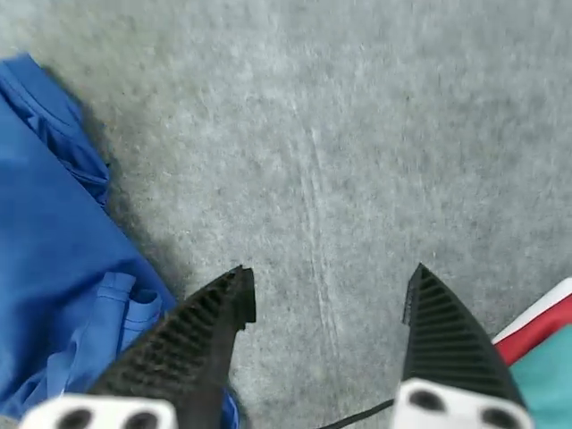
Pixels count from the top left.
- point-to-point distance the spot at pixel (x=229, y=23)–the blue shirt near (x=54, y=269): 8 in
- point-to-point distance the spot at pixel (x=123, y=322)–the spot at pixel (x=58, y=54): 7 in
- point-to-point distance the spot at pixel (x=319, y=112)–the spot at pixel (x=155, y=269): 6 in
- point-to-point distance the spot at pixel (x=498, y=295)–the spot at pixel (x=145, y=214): 10 in
